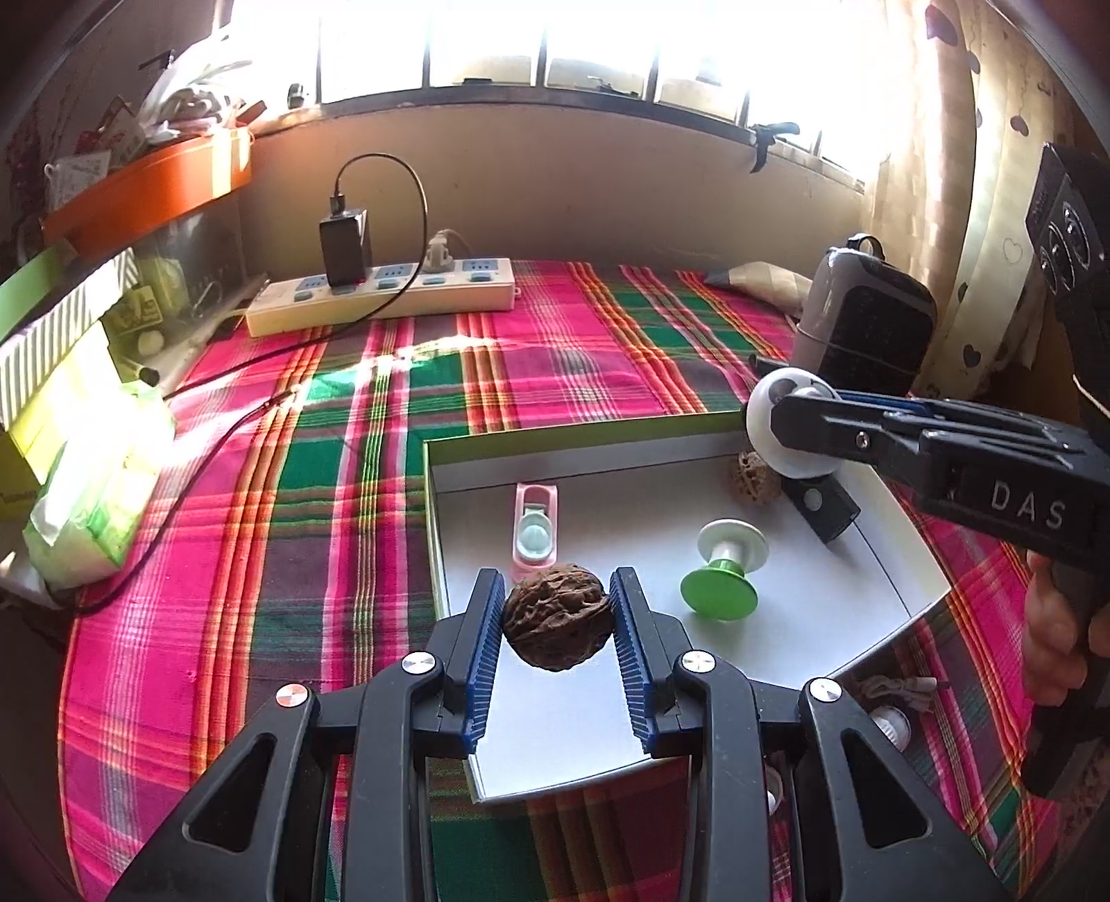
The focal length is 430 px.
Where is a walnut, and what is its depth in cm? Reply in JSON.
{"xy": [556, 622], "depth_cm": 10.2}
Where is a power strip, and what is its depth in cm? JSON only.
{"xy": [476, 286], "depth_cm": 33.1}
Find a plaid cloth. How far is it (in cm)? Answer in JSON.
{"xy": [291, 568], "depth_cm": 16.9}
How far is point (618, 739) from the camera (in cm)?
13.4
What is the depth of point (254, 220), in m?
0.372
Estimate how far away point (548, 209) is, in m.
0.465
